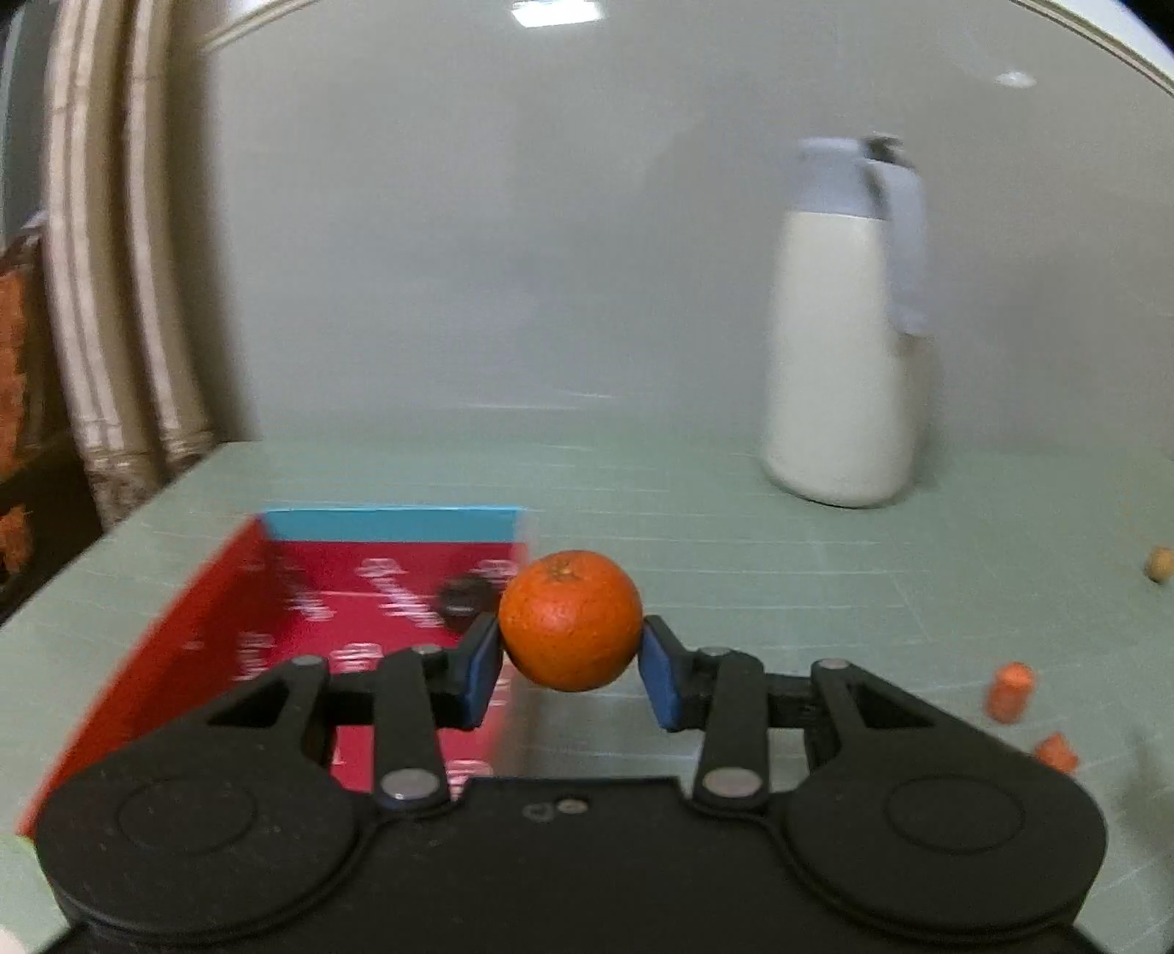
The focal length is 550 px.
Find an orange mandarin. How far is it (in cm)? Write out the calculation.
Position in the image: (569, 621)
Opposite edges: (503, 639), (641, 604)
Span in the image = √((641 − 503)² + (639 − 604)²) = 142 px
Real span ≈ 3.5 cm
Depth = focal length × real span / span in the image = 550 × 3.5 / 142 = 13.6 cm
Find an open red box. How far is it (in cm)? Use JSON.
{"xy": [221, 624], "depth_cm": 23.6}
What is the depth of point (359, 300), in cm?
51.9
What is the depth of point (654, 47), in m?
0.368
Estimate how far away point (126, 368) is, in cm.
46.2
